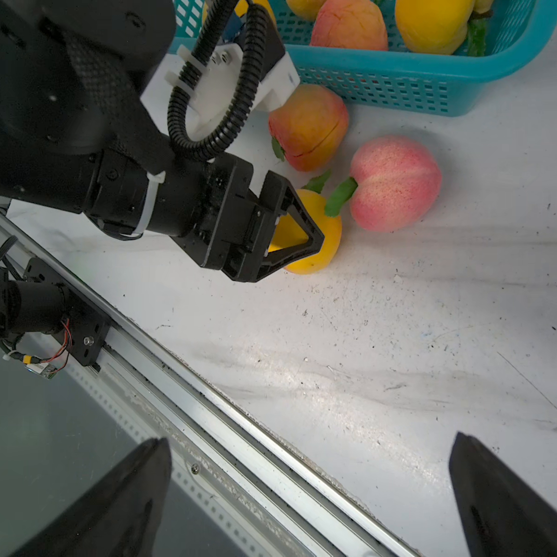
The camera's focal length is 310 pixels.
Fingertips to the green leaf located at (346, 188), what's the distance?
=> 19.8 cm
Say whether I should move up or down, in my camera's view, to point at the turquoise basket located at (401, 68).
=> up
how should the end effector move to reach the yellow-orange round toy peach located at (308, 124), relative to itself
=> 0.2 cm left; 7.8 cm up; 23.6 cm forward
Camera frame question: should the TCP go up or down to point at the reddish peach located at (395, 171)?
=> up
My fingers vs the reddish peach located at (395, 171): how far apart, left to right?
=> 6.3 cm right
